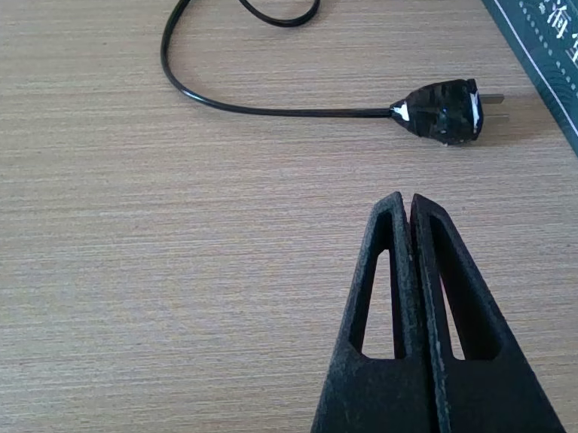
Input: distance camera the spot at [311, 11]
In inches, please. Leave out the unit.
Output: 10.9
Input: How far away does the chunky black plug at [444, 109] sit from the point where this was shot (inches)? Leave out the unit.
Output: 8.7
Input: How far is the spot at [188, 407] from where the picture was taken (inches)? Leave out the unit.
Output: 7.7
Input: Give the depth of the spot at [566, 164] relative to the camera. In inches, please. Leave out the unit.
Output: 8.9
